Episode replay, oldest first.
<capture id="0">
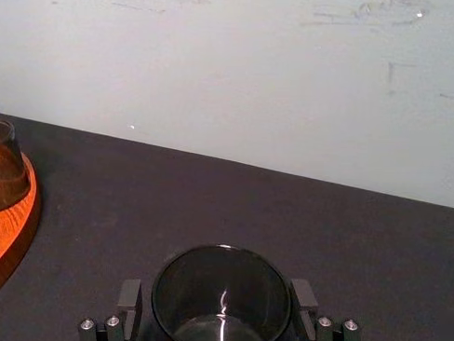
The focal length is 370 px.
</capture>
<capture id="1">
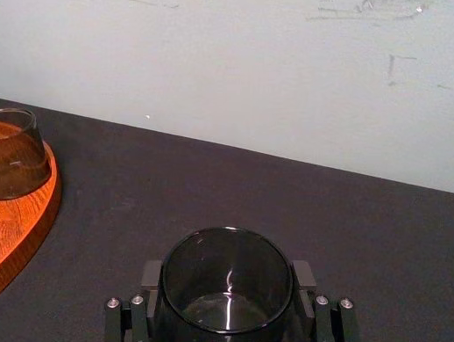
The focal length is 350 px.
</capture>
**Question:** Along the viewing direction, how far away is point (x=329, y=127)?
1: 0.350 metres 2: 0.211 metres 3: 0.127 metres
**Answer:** 1

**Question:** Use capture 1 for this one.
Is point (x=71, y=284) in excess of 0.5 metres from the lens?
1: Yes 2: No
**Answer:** 2

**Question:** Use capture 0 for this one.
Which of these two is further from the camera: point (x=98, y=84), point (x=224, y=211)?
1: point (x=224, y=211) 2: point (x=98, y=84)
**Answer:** 2

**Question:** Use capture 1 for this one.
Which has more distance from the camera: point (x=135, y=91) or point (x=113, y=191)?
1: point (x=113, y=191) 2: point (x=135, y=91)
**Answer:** 2

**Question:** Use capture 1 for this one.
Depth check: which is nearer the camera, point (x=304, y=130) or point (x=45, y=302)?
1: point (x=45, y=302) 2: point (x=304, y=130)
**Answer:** 1

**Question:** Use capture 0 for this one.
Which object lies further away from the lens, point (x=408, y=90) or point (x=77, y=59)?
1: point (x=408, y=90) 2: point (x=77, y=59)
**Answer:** 2

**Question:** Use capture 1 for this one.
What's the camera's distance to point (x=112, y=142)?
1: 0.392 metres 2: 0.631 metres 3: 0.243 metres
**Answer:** 1

